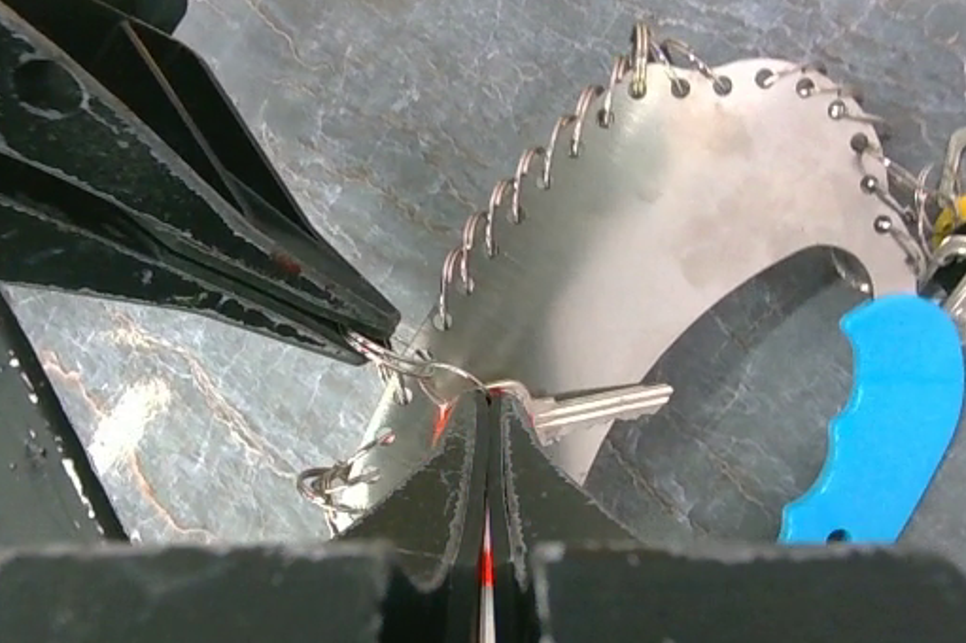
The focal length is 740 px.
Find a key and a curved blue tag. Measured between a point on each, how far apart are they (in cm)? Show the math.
Key: at (556, 415), depth ≈ 16.0 cm
Curved blue tag: at (889, 439), depth ≈ 17.2 cm
Difference in the image plane ≈ 7.9 cm
Depth difference = 17.2 − 16.0 = 1.2 cm
Distance = √(difference in the image plane² + depth difference²) = √(7.9² + 1.2²) = 8.0 cm
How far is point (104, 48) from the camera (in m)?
0.139
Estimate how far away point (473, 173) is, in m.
0.229
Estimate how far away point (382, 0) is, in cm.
24.9
